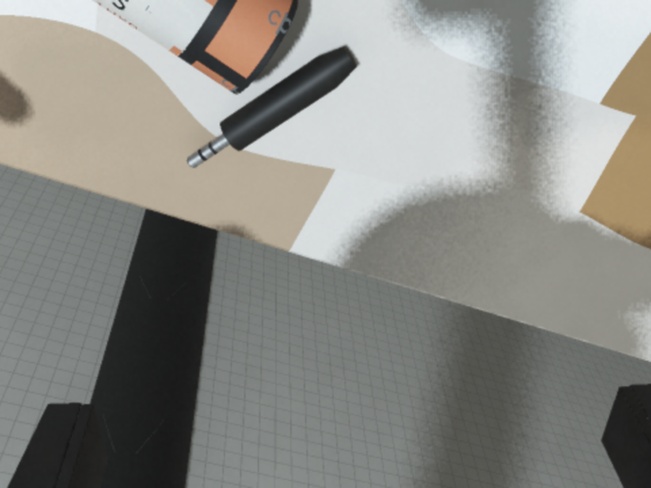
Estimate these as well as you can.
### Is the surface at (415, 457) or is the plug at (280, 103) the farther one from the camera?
The surface at (415, 457)

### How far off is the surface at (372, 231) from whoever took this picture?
About 8.2 inches

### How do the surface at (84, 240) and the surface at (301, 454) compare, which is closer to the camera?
The surface at (301, 454)

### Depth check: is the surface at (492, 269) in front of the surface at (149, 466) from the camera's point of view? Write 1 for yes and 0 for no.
1

